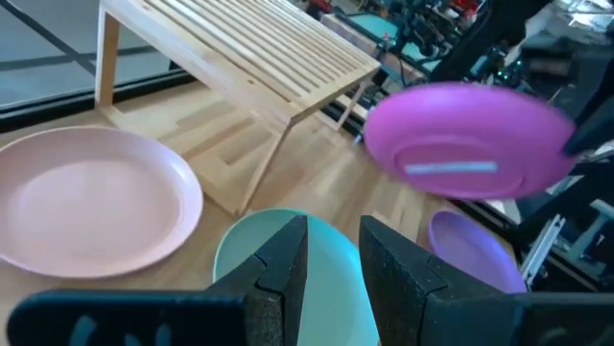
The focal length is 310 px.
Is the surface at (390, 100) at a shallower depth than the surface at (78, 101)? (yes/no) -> yes
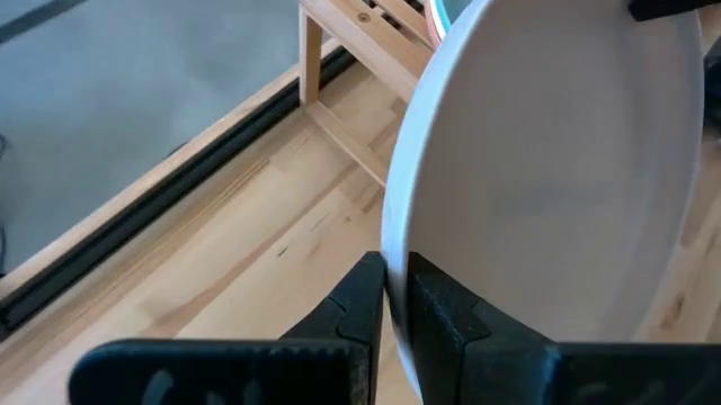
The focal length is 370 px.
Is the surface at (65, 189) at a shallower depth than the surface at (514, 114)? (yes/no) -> no
